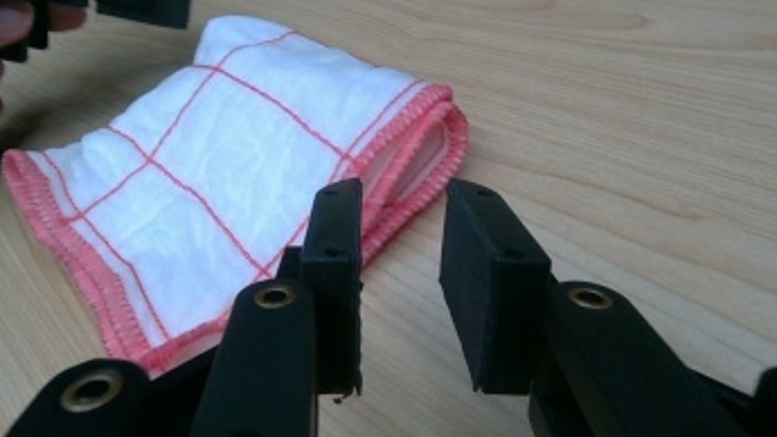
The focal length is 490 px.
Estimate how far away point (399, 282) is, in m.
0.156
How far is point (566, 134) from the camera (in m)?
0.180
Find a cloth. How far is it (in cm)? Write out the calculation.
Position in the image: (165, 206)
Edge pixels: (72, 277), (400, 72)
Apparent size = √((400 - 72)² + (277 - 72)²) = 387 px
Actual size ≈ 14.0 cm
Depth = focal length · actual size / apparent size = 490 · 14.0 / 387 = 17.7 cm
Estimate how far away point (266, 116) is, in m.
0.182
